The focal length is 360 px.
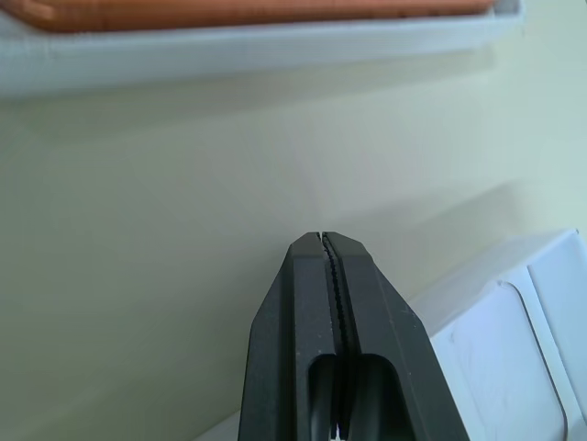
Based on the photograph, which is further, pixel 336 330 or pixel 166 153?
pixel 166 153

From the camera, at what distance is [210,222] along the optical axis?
9.4cm

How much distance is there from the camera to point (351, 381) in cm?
6.1

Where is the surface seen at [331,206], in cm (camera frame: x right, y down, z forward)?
(1.3, -0.4, 10.8)

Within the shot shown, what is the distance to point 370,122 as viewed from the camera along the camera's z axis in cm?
11.7

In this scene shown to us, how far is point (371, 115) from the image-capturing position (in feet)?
0.386

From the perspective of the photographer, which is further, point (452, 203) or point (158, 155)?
point (452, 203)

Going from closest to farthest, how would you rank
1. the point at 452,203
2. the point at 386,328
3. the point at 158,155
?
the point at 386,328 < the point at 158,155 < the point at 452,203

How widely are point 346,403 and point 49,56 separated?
0.277 ft

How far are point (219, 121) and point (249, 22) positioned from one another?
2.6 centimetres

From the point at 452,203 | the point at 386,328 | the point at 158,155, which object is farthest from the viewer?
the point at 452,203

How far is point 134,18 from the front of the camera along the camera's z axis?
72 mm

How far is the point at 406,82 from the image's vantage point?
4.98 inches

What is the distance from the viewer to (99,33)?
0.069 meters

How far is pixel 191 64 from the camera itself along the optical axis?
88 mm

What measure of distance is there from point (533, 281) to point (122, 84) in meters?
0.134

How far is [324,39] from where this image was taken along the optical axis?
0.317ft

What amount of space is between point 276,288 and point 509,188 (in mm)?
114

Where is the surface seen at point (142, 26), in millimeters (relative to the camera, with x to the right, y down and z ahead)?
(-30, -40, 73)

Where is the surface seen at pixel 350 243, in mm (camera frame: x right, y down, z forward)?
(14, 5, 84)

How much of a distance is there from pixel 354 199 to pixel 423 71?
6.0cm

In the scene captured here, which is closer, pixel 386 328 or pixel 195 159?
pixel 386 328

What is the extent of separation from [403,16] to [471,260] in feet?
0.267
